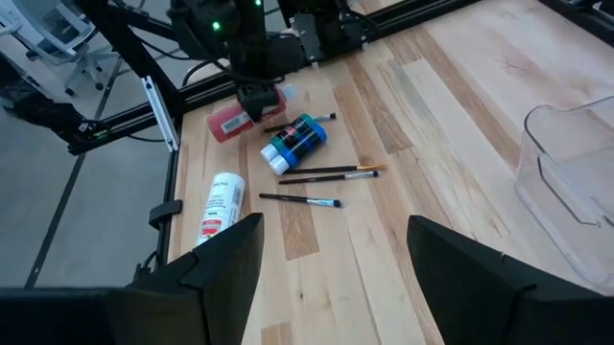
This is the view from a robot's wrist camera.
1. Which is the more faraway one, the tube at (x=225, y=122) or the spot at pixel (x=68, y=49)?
That would be the spot at pixel (x=68, y=49).
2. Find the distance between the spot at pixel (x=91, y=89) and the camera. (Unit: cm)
That's 289.2 cm.
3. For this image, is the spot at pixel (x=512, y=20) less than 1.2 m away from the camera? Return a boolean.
True
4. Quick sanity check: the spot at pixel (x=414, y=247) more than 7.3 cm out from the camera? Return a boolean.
True
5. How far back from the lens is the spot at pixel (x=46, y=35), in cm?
The depth is 247.9 cm.
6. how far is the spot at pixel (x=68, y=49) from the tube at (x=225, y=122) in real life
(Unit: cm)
roughly 294.8 cm
